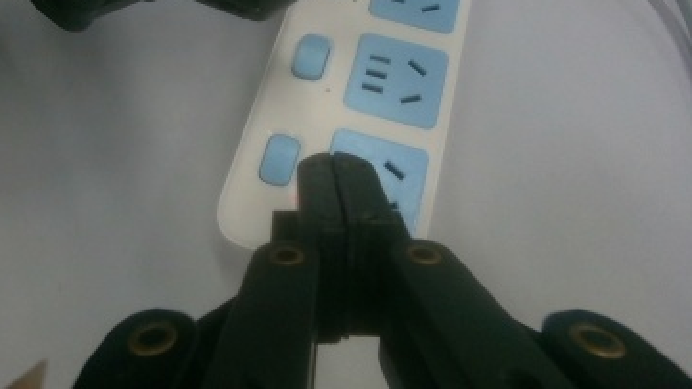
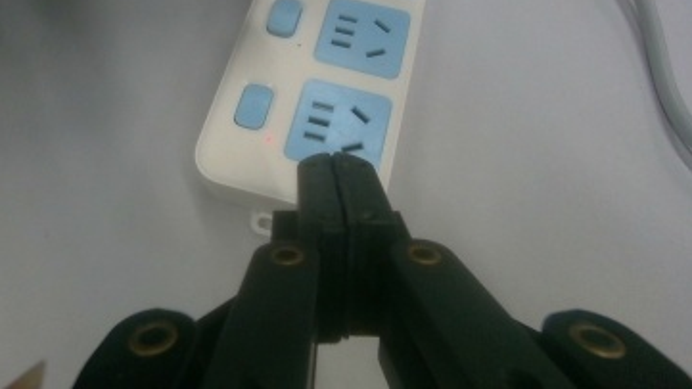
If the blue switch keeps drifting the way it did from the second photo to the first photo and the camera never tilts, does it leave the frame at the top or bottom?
top
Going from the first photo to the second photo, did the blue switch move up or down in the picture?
down
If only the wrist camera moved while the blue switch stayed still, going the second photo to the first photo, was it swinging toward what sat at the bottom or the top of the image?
the bottom
